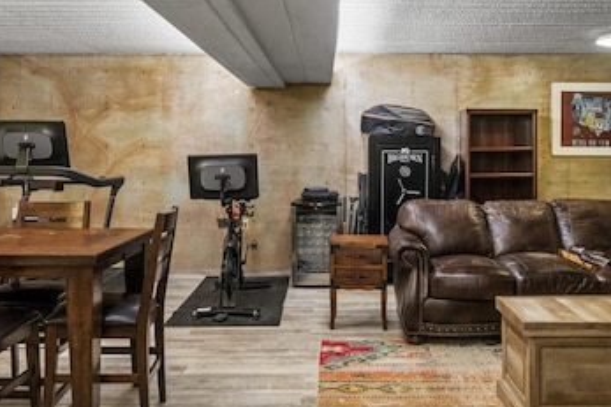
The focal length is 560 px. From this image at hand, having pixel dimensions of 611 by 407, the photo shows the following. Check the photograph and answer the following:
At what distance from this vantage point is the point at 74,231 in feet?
10.5

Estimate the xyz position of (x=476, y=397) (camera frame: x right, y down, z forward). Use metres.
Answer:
(0.92, 1.03, 3.09)

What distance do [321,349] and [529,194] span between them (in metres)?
3.19

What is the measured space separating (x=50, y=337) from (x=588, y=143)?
5446mm

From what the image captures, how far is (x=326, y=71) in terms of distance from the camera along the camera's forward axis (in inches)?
205

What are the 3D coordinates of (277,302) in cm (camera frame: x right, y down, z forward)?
(-24, 85, 511)

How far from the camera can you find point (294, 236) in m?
5.75

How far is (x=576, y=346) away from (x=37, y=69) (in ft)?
18.9

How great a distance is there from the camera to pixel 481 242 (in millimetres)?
4506

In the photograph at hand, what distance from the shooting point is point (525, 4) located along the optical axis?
154 inches

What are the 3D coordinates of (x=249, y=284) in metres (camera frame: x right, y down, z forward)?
(-0.55, 0.78, 5.70)

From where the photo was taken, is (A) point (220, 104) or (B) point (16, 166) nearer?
(B) point (16, 166)

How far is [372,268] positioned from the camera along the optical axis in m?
4.26

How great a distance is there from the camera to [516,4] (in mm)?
3926

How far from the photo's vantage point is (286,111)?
6053 mm

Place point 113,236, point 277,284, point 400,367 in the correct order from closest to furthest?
point 113,236 < point 400,367 < point 277,284

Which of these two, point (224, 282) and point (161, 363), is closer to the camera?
point (161, 363)

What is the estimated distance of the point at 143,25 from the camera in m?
4.72

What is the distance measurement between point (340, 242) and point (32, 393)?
7.22 ft

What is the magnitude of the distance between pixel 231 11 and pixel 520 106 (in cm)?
391

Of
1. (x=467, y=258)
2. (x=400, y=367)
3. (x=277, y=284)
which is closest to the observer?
(x=400, y=367)

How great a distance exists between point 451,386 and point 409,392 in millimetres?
255

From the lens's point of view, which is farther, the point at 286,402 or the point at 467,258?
the point at 467,258
